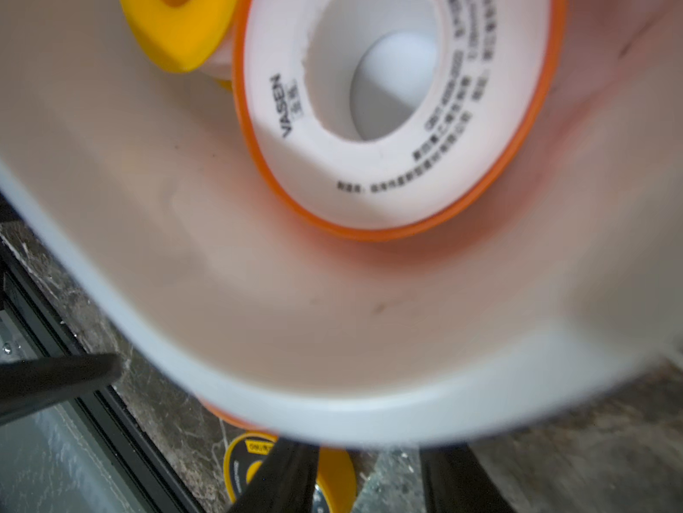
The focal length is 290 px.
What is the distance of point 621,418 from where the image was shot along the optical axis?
0.232 feet

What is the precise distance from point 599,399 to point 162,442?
9.11 inches

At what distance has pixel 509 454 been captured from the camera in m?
0.087

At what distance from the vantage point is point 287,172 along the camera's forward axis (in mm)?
76

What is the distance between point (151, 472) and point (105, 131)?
217 mm

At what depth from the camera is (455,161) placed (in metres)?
0.056

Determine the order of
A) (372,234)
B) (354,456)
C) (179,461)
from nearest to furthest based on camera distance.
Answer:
(372,234) → (354,456) → (179,461)

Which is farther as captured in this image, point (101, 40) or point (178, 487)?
point (178, 487)

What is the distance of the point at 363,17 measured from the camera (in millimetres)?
67

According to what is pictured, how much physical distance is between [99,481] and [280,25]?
1.041 feet

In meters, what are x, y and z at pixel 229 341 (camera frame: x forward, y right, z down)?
(0.043, -0.016, 0.011)

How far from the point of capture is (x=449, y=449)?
0.071 meters

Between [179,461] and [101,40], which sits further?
[179,461]

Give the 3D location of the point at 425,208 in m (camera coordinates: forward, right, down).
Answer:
(0.060, 0.018, -0.009)

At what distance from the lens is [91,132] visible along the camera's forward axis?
0.249ft

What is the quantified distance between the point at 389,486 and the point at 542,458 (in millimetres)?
57

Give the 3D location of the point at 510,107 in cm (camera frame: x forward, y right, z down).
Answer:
(5.0, 3.1, -2.5)

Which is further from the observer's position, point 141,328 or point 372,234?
point 372,234

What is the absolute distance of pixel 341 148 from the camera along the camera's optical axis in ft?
0.222

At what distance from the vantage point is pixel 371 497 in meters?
0.117

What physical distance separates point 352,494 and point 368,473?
0.033 ft

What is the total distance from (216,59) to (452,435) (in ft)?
0.319

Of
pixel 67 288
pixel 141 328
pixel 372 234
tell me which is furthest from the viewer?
pixel 67 288
